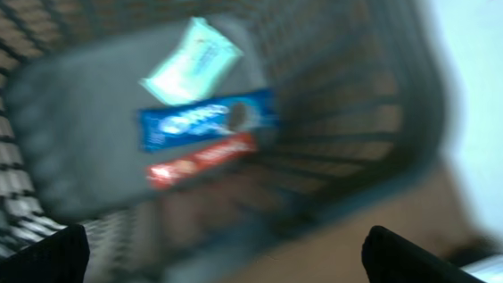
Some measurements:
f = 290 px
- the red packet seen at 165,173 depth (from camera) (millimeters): 408
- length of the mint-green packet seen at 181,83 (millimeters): 132
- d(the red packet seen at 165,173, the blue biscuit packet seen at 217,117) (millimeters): 108
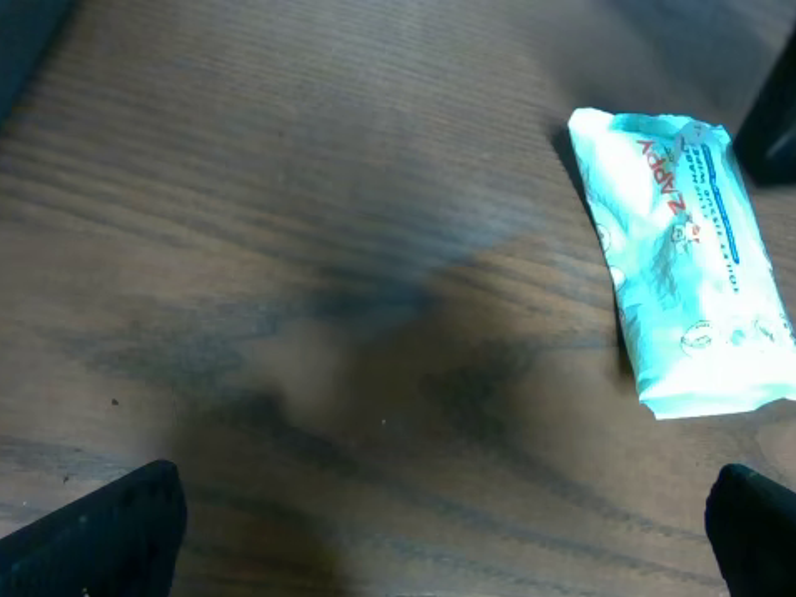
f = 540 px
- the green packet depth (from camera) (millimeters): 181
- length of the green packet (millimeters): 115
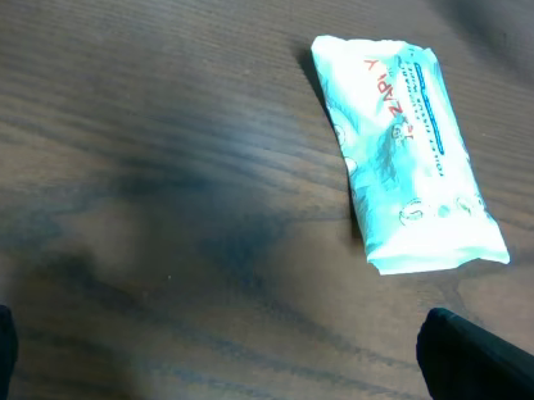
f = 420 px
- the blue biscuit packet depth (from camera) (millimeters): 181
